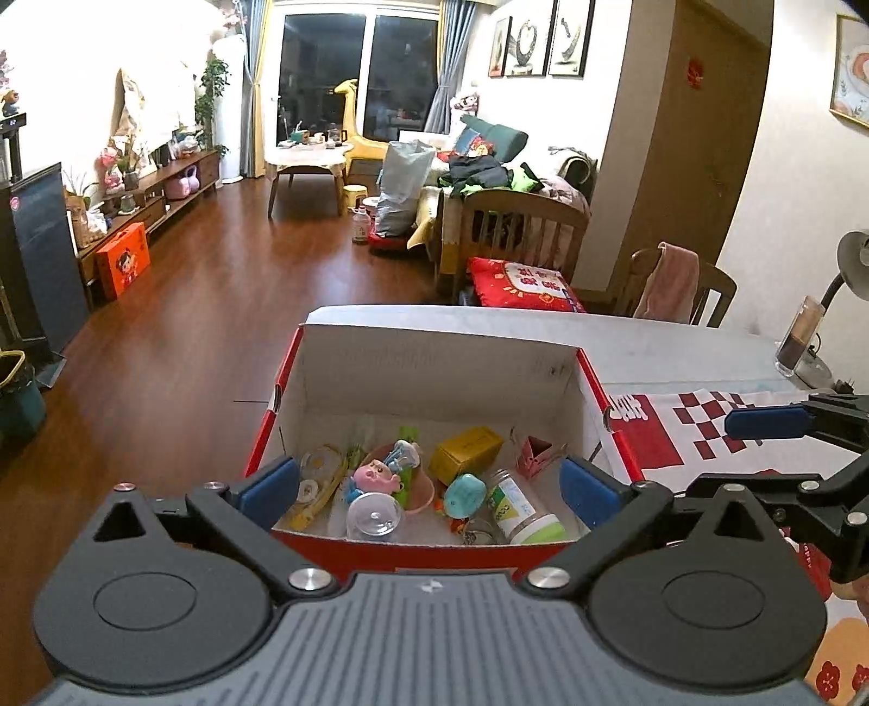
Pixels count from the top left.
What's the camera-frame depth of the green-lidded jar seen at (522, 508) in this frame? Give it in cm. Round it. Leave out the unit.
31
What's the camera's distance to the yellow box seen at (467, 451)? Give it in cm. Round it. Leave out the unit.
35
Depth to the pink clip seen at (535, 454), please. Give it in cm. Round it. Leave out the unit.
36
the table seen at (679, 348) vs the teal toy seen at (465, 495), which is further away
table
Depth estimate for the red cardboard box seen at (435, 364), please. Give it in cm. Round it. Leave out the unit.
39
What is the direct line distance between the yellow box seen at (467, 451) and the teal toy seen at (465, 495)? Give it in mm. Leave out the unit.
43
